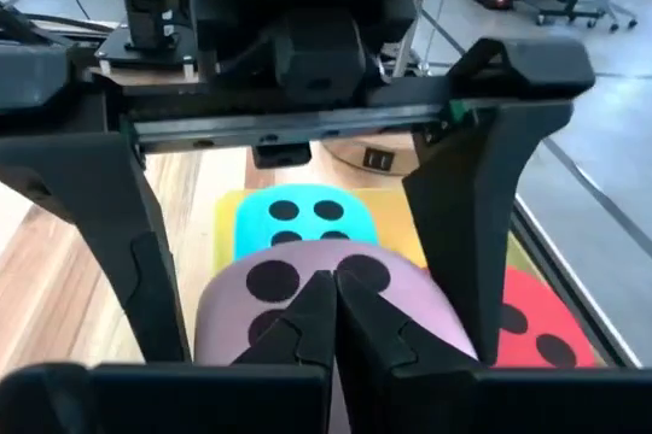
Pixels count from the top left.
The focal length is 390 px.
If the red die at [524, 318] were mistakenly moved to exactly where the cyan die at [301, 223] is, would it shift to the right or left?
Options: right | left
Answer: left
Which horizontal direction in the image must a gripper holding the red die at [524, 318] go to deliver it to the cyan die at [301, 223], right or left?
Options: left | right
Answer: left
If the picture loses rows of pixels from its top, does the cyan die at [301, 223] outlast the red die at [524, 318]?
Options: no | yes
Answer: no
